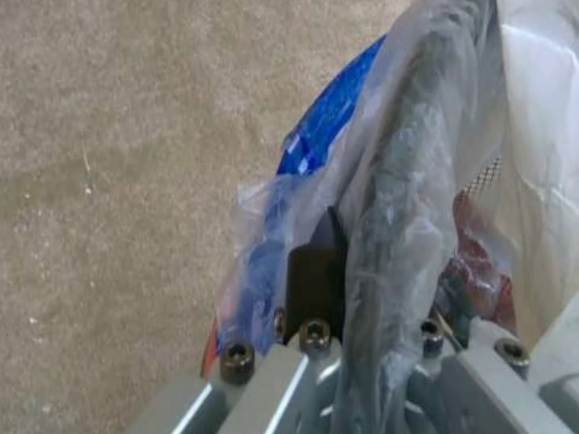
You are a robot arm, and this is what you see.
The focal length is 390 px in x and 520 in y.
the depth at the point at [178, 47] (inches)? The point at [178, 47] is at a depth of 25.6 inches.
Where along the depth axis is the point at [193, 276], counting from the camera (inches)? By my estimate, the point at [193, 276] is 20.4 inches from the camera.
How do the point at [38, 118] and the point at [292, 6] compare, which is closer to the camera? In the depth comparison of the point at [38, 118] and the point at [292, 6], the closer one is the point at [38, 118].
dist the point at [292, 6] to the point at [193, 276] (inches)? Between the point at [292, 6] and the point at [193, 276], the distance is 18.8 inches.
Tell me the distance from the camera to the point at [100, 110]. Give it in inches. Measured from the camera, the point at [100, 110] is 22.3 inches away.
